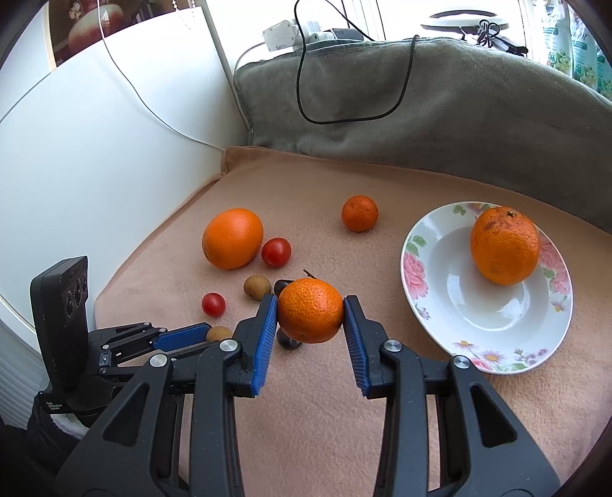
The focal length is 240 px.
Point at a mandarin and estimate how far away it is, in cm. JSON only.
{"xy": [311, 311], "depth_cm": 10.6}
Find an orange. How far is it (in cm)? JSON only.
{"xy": [505, 247], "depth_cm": 13.5}
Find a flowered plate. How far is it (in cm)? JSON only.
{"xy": [421, 268], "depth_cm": 18.2}
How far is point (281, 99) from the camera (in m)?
0.349
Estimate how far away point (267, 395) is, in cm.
15.3
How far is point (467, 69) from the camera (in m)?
0.154
